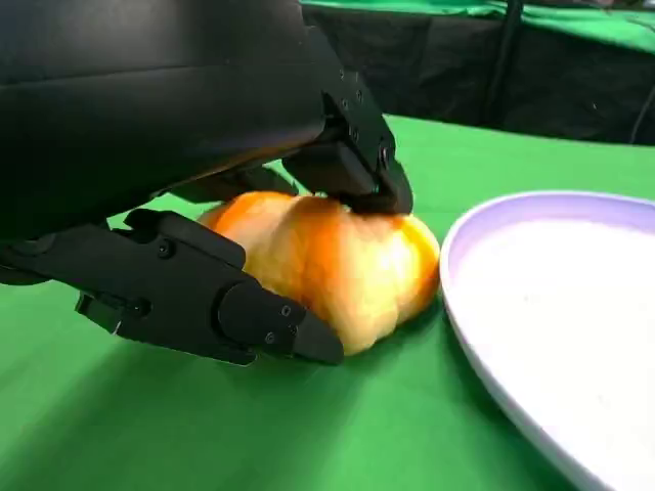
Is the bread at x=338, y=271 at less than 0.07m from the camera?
Nope
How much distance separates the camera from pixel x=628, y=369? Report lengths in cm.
14.5cm
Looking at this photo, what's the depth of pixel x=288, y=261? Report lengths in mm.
129mm
